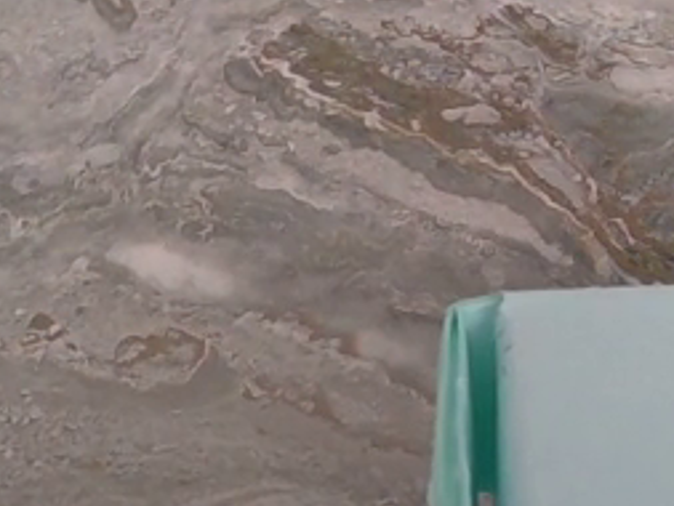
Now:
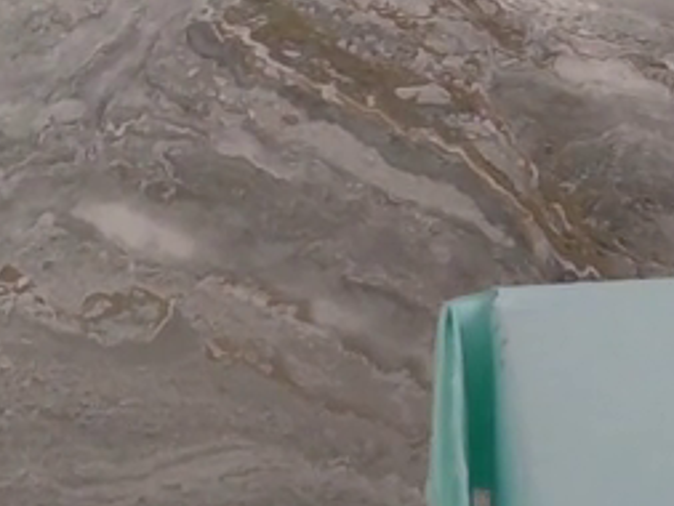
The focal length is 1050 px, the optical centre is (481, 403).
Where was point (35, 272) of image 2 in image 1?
[68, 319]
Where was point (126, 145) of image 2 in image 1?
[162, 185]
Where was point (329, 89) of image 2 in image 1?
[371, 116]
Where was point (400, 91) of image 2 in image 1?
[447, 113]
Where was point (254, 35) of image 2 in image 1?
[293, 68]
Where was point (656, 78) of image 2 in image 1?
out of view
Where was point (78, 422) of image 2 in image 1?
[109, 470]
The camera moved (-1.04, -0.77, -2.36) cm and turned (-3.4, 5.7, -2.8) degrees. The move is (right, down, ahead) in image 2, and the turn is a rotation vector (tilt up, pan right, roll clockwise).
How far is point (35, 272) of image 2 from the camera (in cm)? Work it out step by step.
Same point in image 1: (68, 319)
Lens distortion: small
Corrected for the turn = (68, 319) rotated by (3.4, -5.7, 2.8) degrees = (-55, 227)
Parallax in x = -55 - 35 = -90 px
Pixels from centre = -55 - 481 = -536 px
Depth = (focal length * move right - pixels from centre * move ahead) / parallax = (1050 * (-1.04) - (-536) * (-2.36)) / (-90) = (-1092 - 1264.96) / (-90) = -2356.96 / (-90) = 26.2 cm
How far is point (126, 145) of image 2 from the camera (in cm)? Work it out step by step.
Same point in image 1: (162, 185)
Lens distortion: small
Corrected for the turn = (162, 185) rotated by (3.4, -5.7, 2.8) degrees = (51, 91)
Parallax in x = 51 - 126 = -75 px
Pixels from centre = 51 - 481 = -430 px
Depth = (focal length * move right - pixels from centre * move ahead) / parallax = (1050 * (-1.04) - (-430) * (-2.36)) / (-75) = (-1092 - 1014.8) / (-75) = -2106.8 / (-75) = 28.1 cm
